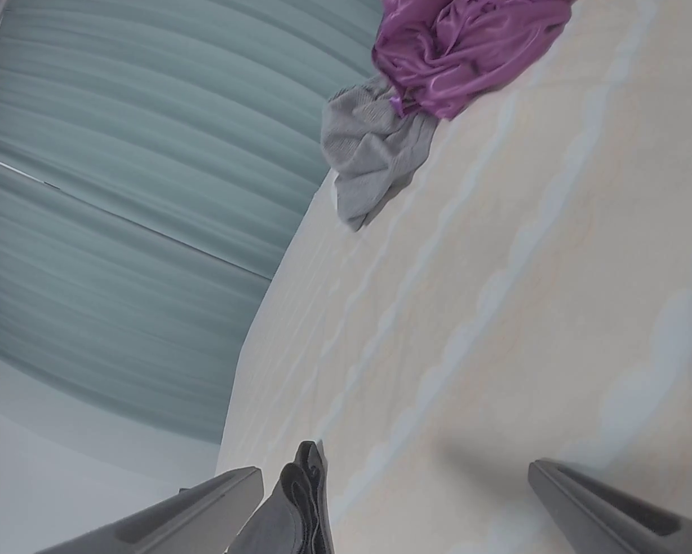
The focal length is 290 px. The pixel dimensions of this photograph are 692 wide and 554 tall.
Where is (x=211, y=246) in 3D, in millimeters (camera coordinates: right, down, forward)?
(-745, -183, 1583)

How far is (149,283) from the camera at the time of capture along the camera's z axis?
5.241ft

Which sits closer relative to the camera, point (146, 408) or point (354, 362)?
point (354, 362)

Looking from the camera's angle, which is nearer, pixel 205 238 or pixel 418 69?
pixel 418 69

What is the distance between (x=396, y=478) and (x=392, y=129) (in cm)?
32.1

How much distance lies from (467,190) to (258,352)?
728 mm

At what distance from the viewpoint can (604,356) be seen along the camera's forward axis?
6.8 centimetres

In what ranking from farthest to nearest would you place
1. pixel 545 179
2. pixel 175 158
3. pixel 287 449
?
pixel 175 158
pixel 287 449
pixel 545 179

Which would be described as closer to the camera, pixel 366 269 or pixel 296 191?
pixel 366 269

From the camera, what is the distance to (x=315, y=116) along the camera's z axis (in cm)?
140.3

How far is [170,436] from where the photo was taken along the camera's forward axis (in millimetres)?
2034

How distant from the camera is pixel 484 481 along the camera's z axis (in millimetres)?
84

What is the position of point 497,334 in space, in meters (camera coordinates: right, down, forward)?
(0.065, 0.023, 0.113)

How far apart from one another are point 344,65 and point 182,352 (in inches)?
75.03

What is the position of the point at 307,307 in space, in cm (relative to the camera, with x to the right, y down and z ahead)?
(-5.8, 4.6, 44.4)

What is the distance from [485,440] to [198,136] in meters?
1.69

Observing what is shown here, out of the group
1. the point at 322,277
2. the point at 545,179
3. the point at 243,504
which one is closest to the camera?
the point at 243,504

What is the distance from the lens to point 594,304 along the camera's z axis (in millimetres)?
79

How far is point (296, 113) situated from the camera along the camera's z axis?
4.559 ft

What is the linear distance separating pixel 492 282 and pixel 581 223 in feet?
0.16

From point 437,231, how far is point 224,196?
1530 millimetres

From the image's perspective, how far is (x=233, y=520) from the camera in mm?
66

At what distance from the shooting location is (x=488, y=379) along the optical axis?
0.348 ft
